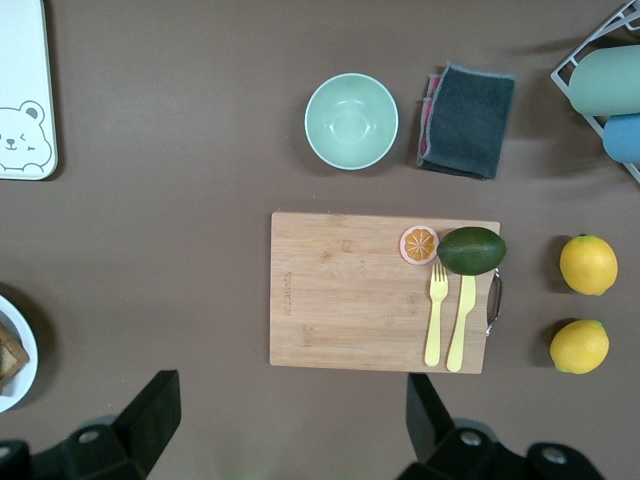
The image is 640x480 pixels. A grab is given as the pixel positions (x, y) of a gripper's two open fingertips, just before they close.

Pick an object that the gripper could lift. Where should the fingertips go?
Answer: [[576, 294], [583, 232]]

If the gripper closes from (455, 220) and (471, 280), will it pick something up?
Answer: Yes

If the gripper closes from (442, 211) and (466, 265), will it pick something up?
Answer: No

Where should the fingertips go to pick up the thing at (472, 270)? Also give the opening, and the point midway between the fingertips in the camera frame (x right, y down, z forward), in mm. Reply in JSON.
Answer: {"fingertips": [[459, 220], [478, 276]], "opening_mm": 85, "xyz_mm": [201, 10, 529]}

